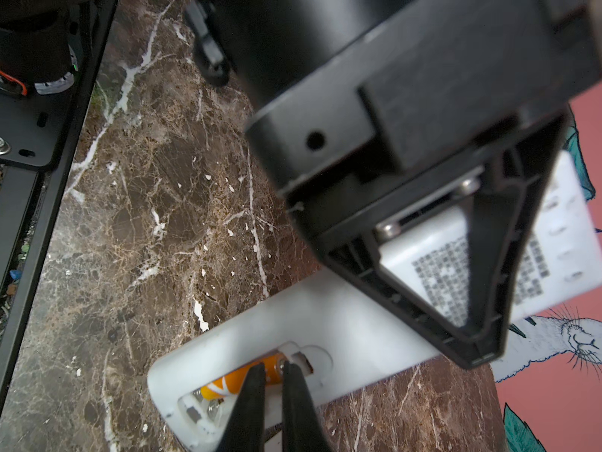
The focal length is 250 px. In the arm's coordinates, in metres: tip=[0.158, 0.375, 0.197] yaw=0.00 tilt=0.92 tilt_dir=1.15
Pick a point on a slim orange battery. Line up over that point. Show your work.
Slim orange battery: pixel (225, 387)
Going straight down, the gripper lands at: (178, 349)
Gap right in the image ≈ -0.009 m, ignoring height (the point only appears right of the landing spot because of the viewpoint)
Gap up in the image ≈ -0.005 m
Image right, in the arm's axes = (cos(yaw), sin(yaw)) = (cos(0.00), sin(0.00)) = (1.000, 0.000)
Image up, in the arm's axes = (-sin(yaw), cos(yaw)) = (0.000, 1.000)
Move = gap right × image right + gap up × image up = -0.009 × (1.000, 0.000) + (-0.005) × (0.000, 1.000) = (-0.009, -0.005) m
New position = tip + move = (0.158, 0.375) + (-0.009, -0.005) = (0.149, 0.370) m
Distance to move = √((-0.009)² + (-0.005)²) = 0.010 m
Lined up already (within 0.02 m)? 0.010 < 0.02, so yes
